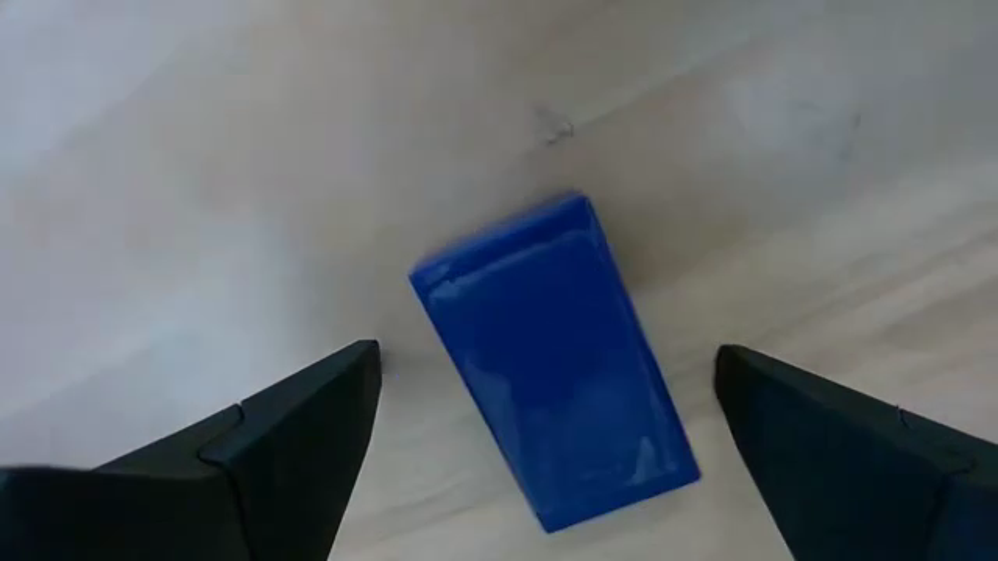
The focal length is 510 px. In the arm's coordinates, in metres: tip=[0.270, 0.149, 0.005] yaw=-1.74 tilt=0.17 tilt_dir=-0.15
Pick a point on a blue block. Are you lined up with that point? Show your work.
Blue block: pixel (554, 382)
Going straight down, the gripper lands at: (549, 372)
Error right in the picture ~ -0.001 m
Error up in the picture ~ 0.005 m
Picture right, in the arm's axes = (cos(yaw), sin(yaw)) = (cos(-1.74), sin(-1.74)) = (-0.168, -0.986)
Picture up, in the arm's axes = (-sin(yaw), cos(yaw)) = (0.986, -0.168)
Move = error right * picture right + error up * picture up = -0.001 * (-0.168, -0.986) + 0.005 * (0.986, -0.168) = (0.005, 0.000) m
Goal = tip + move = (0.270, 0.149) + (0.005, 0.000) = (0.275, 0.149) m
Distance to move = sqrt(0.005**2 + 0.000**2) = 0.005 m
Lined up (within 0.02 m)? 0.005 < 0.02, so yes
